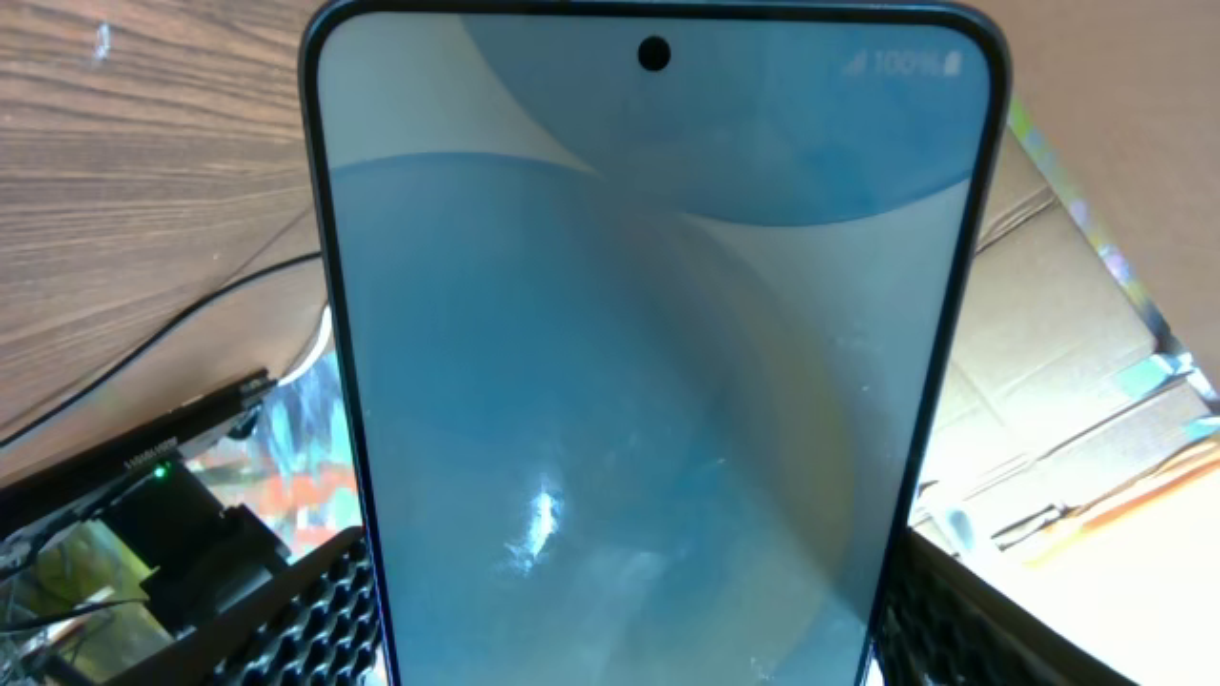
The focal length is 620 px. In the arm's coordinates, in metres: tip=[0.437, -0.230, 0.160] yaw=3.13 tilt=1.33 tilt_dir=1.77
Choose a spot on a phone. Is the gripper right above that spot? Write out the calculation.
Phone: at (650, 191)
Going straight down, the gripper lands at: (605, 563)
Offset right in the picture: about 0.040 m
Offset up in the picture: about 0.015 m
Picture right, in the arm's axes = (cos(yaw), sin(yaw)) = (cos(3.13), sin(3.13)) = (-1.000, 0.012)
Picture up, in the arm's axes = (-sin(yaw), cos(yaw)) = (-0.012, -1.000)
Move = offset right * picture right + offset up * picture up = 0.040 * (-1.000, 0.012) + 0.015 * (-0.012, -1.000) = (-0.040, -0.015) m
New position = tip + move = (0.437, -0.230) + (-0.040, -0.015) = (0.397, -0.245) m
Length of the move = sqrt((-0.040)^2 + (-0.015)^2) = 0.043 m
Lined up (within 0.02 m)? 0.043 >= 0.02, so no
